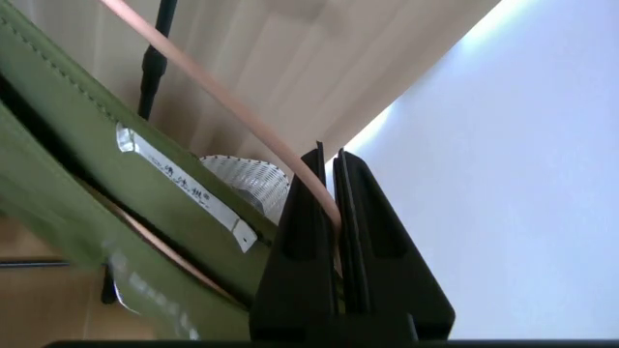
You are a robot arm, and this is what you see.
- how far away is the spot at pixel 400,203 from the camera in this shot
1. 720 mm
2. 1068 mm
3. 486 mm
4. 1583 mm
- 2. 1068 mm
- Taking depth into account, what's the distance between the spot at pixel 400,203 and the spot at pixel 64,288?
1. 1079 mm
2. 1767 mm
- 1. 1079 mm
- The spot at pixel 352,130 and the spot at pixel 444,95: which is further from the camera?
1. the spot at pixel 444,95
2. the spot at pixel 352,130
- 2. the spot at pixel 352,130
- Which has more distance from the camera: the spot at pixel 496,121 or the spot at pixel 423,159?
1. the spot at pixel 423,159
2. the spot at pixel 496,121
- 1. the spot at pixel 423,159
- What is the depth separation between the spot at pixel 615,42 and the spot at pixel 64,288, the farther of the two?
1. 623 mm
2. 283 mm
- 2. 283 mm
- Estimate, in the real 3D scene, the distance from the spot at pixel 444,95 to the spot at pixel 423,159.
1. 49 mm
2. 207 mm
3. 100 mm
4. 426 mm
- 2. 207 mm
